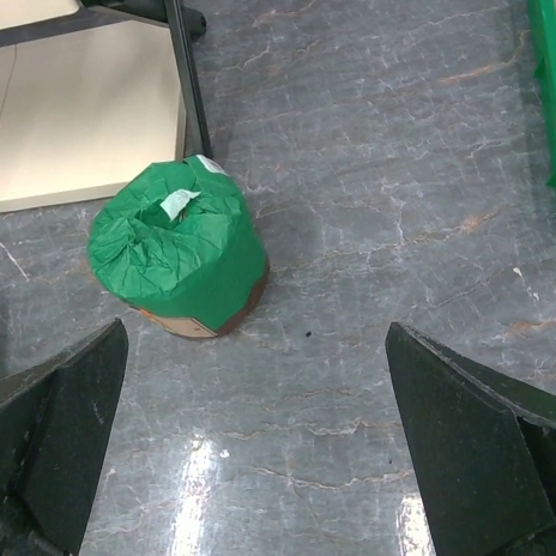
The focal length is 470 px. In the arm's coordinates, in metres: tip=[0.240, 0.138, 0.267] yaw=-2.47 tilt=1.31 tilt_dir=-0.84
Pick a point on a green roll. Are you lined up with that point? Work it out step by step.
Green roll: at (174, 245)
Spot straight below the gripper: (325, 425)
Offset right in the image ≈ -0.085 m
Offset up in the image ≈ 0.106 m
Image right, in the arm's axes = (cos(yaw), sin(yaw)) = (cos(-2.47), sin(-2.47)) = (-0.783, -0.622)
Image up, in the arm's axes = (-sin(yaw), cos(yaw)) = (0.622, -0.783)
Move = offset right * image right + offset up * image up = -0.085 * (-0.783, -0.622) + 0.106 * (0.622, -0.783) = (0.132, -0.030) m
New position = tip + move = (0.240, 0.138) + (0.132, -0.030) = (0.372, 0.108) m
Length of the move = sqrt(0.132^2 + (-0.030)^2) = 0.135 m
Lined up (within 0.02 m)? 0.135 >= 0.02, so no
